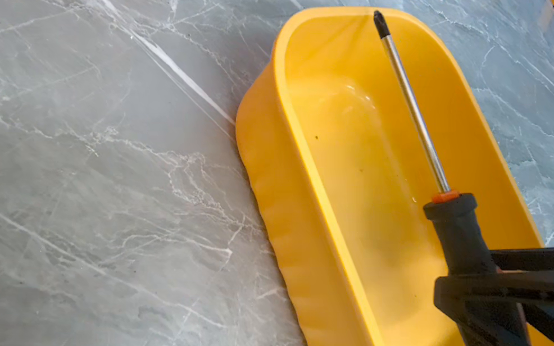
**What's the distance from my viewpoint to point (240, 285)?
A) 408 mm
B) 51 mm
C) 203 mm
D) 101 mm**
C)

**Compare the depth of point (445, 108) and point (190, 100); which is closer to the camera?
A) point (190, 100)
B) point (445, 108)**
A)

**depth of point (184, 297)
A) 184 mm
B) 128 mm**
A)

